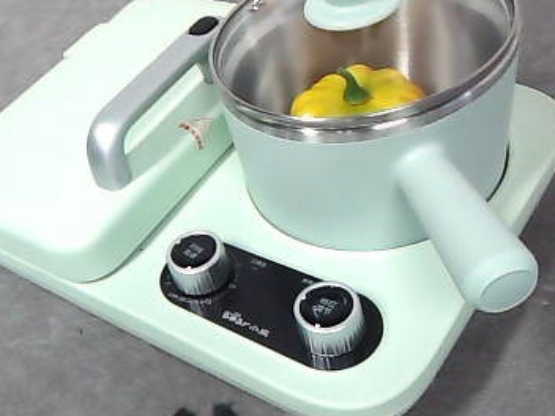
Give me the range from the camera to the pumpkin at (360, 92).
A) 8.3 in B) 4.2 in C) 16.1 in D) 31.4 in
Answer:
C
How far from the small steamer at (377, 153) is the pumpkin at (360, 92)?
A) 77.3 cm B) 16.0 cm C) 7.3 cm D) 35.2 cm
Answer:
C
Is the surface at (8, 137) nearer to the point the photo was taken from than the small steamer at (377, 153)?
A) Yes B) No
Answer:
B
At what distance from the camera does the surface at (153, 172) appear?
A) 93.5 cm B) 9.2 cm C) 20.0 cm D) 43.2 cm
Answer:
D
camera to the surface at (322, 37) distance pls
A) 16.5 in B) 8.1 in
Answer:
A
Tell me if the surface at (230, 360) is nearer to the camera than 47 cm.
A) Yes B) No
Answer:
A
